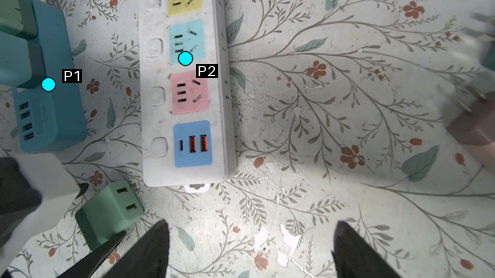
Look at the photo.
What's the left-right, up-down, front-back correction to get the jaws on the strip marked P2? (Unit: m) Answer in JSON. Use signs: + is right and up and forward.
{"right_m": -0.055, "up_m": 0.042, "forward_m": 0.125}
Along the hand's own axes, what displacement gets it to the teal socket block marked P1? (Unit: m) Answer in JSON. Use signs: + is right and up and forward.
{"right_m": -0.204, "up_m": 0.013, "forward_m": 0.145}
